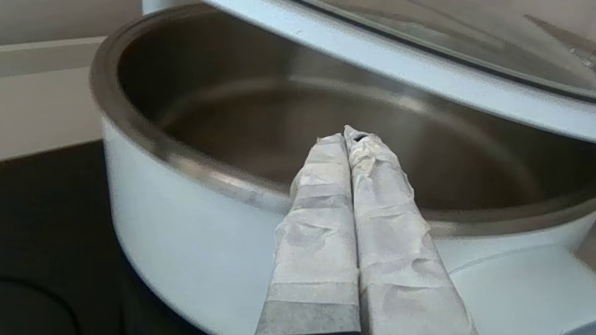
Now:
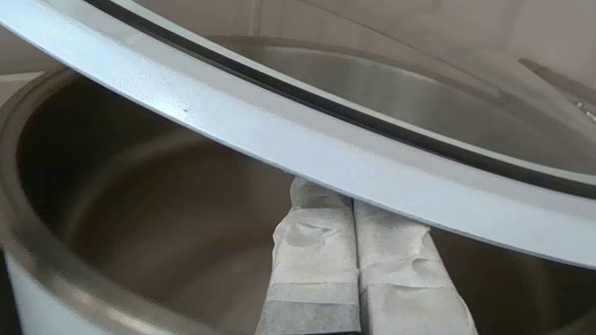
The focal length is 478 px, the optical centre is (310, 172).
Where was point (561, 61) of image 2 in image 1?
[558, 16]
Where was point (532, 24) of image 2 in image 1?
out of view
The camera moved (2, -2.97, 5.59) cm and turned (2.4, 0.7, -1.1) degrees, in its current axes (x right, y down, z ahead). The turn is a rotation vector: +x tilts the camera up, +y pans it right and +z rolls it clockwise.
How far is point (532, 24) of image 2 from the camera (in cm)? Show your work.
In image 1: out of view, so can't triangulate
Depth by eye ≈ 38.6 cm
